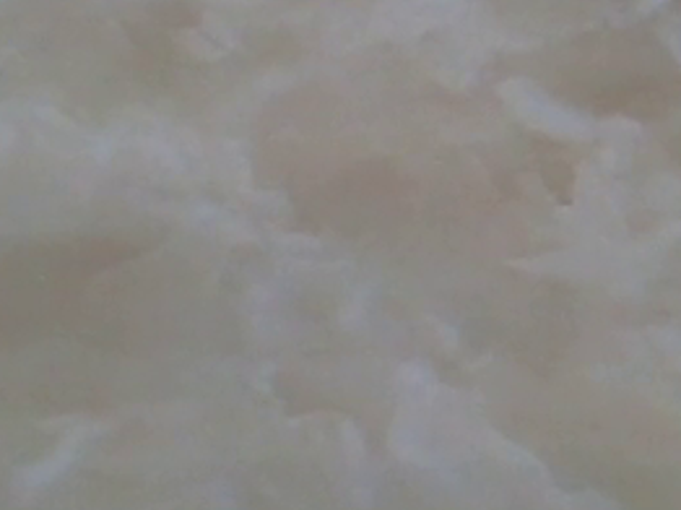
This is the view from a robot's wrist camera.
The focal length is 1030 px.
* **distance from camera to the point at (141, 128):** 22 centimeters
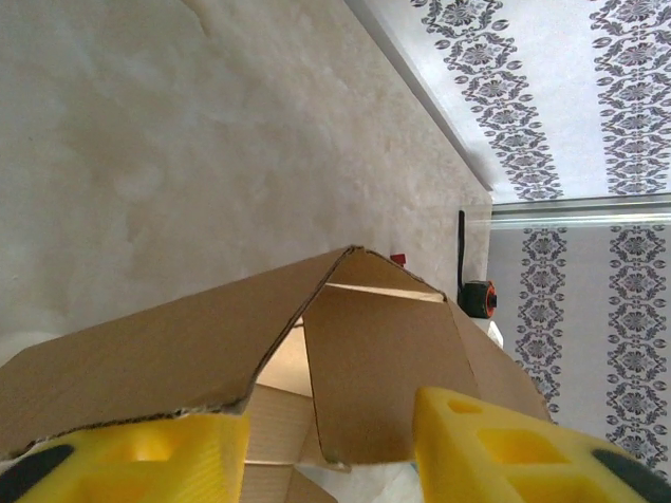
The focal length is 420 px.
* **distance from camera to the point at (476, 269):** 65 centimeters
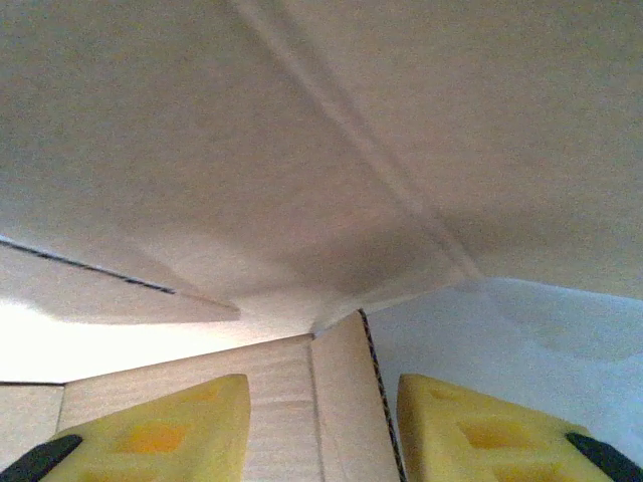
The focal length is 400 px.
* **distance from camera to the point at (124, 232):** 7 centimeters
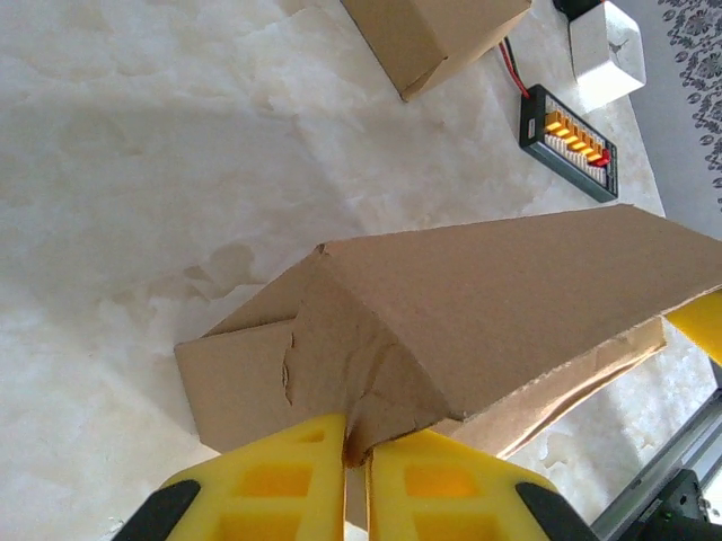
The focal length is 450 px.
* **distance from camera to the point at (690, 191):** 61 centimeters
